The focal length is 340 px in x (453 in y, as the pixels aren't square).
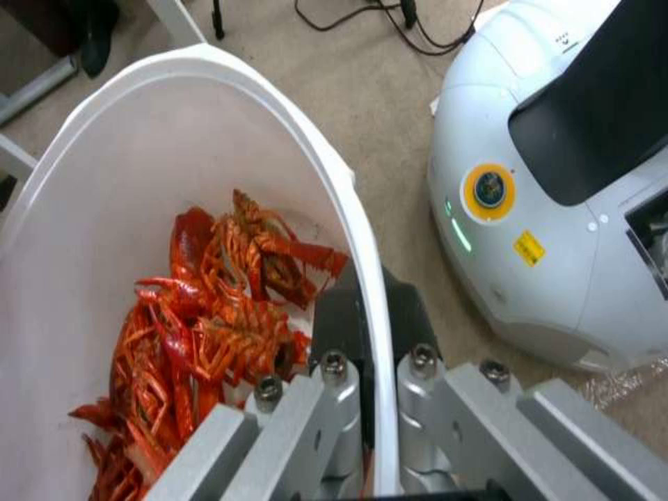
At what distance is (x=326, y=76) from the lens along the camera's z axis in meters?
1.096

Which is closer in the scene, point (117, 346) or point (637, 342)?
point (117, 346)

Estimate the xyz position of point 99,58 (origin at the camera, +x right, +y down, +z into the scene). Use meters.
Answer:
(-1.006, -0.636, 1.483)

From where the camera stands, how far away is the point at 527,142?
586 millimetres

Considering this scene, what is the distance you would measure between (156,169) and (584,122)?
0.636 meters

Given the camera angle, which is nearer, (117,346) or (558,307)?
(117,346)

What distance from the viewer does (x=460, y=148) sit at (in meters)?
0.633

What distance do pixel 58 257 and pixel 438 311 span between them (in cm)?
73.9

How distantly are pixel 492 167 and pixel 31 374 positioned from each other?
623 millimetres

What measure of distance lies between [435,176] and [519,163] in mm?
159

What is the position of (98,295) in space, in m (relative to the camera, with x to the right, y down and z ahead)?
(-0.154, 0.022, 0.226)

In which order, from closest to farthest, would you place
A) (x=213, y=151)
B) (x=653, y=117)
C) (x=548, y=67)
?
1. (x=213, y=151)
2. (x=653, y=117)
3. (x=548, y=67)

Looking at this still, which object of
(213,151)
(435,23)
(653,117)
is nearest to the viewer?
(213,151)

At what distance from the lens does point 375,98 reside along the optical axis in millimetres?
1019

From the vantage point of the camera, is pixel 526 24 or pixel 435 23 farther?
pixel 435 23

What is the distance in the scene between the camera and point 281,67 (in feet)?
3.811

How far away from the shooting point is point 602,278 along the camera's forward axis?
508mm

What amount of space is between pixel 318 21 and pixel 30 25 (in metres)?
1.229

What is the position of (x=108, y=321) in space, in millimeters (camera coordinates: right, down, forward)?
(-150, 35, 231)

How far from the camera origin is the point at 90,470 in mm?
209

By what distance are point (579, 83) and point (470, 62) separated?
0.195m

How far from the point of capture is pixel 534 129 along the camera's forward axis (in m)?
0.589

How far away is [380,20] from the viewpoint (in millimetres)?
1101
